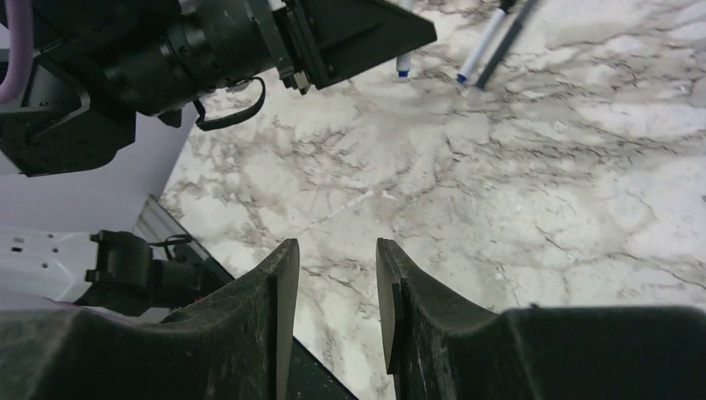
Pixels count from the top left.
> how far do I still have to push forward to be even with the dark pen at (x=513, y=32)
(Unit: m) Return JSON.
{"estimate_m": 0.230}
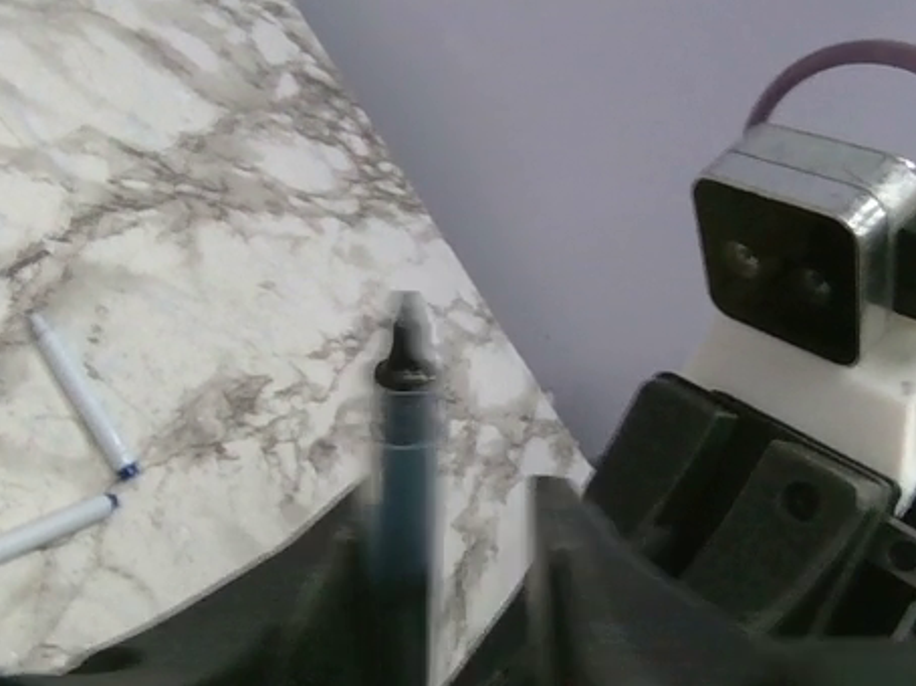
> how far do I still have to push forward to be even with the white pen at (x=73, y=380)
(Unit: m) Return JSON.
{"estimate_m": 0.164}
